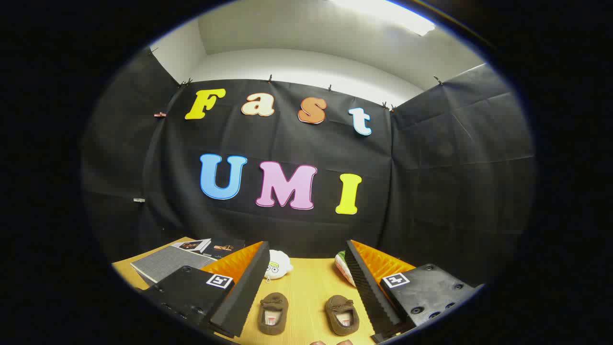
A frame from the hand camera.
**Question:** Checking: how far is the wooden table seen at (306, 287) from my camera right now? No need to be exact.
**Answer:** 489 millimetres

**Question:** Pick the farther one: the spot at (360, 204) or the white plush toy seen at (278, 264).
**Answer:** the spot at (360, 204)

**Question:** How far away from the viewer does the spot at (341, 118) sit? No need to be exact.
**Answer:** 1080 millimetres

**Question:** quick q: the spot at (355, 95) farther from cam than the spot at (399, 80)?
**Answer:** no

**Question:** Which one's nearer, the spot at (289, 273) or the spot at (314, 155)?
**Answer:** the spot at (289, 273)

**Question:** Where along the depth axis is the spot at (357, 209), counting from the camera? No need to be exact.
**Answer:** 1041 millimetres

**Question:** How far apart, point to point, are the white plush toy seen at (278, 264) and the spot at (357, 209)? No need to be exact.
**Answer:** 694 millimetres

